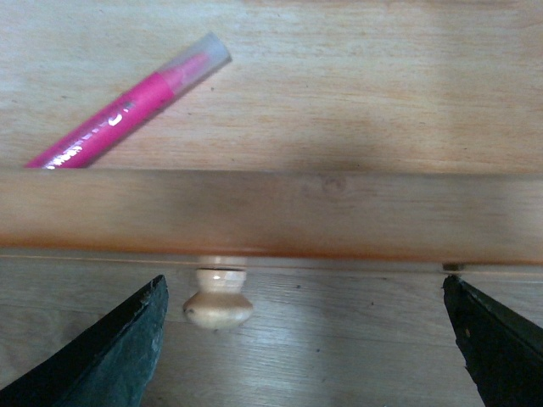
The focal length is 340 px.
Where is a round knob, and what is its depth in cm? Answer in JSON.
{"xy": [219, 307], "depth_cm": 11.5}
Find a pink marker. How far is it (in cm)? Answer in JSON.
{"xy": [74, 152], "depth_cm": 16.1}
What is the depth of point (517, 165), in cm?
15.7
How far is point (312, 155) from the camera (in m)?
0.16
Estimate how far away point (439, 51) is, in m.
0.17
